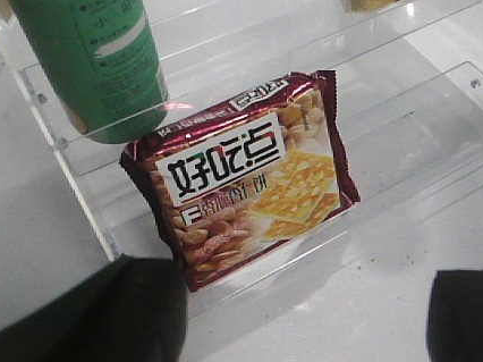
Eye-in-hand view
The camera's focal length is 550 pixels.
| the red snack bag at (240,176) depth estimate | 354mm |
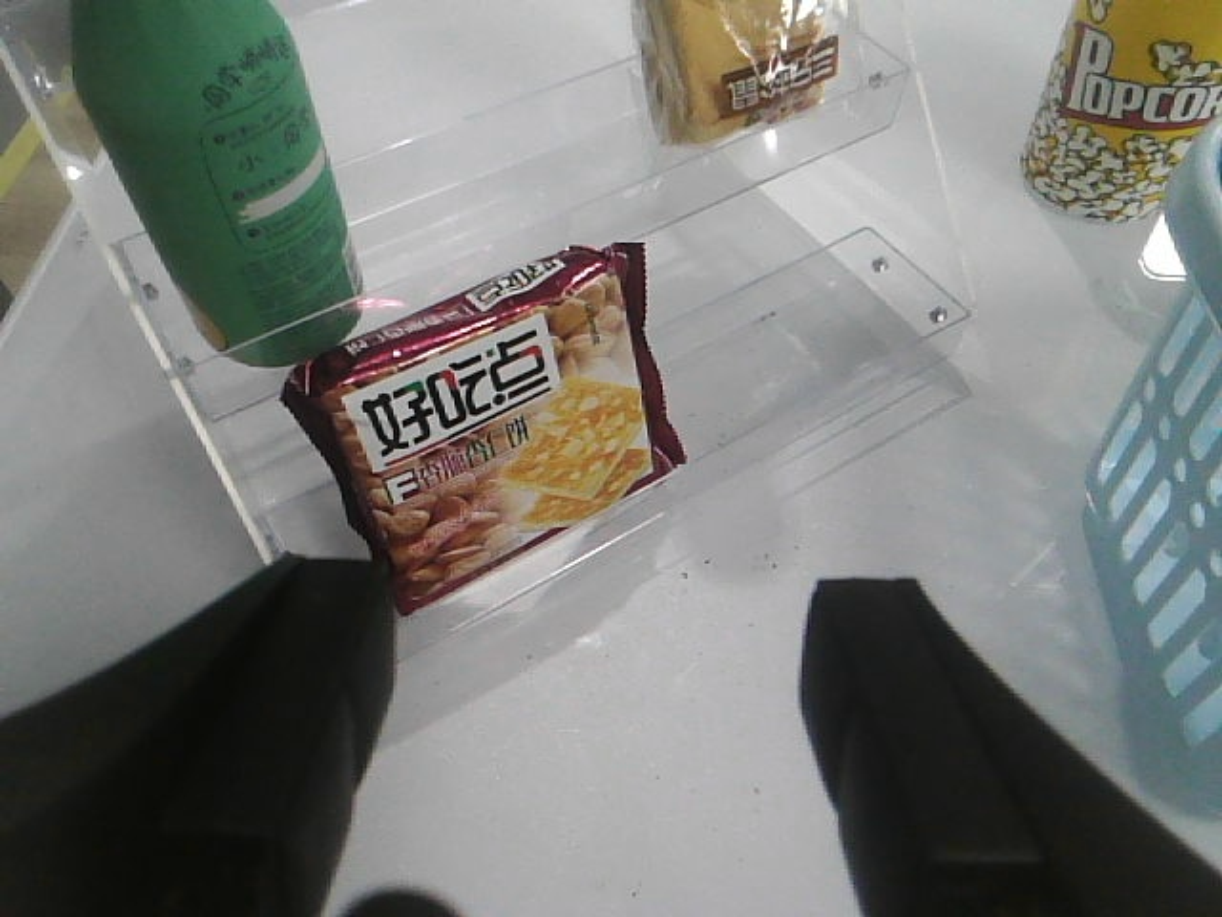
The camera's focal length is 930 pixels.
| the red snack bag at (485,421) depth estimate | 354mm |
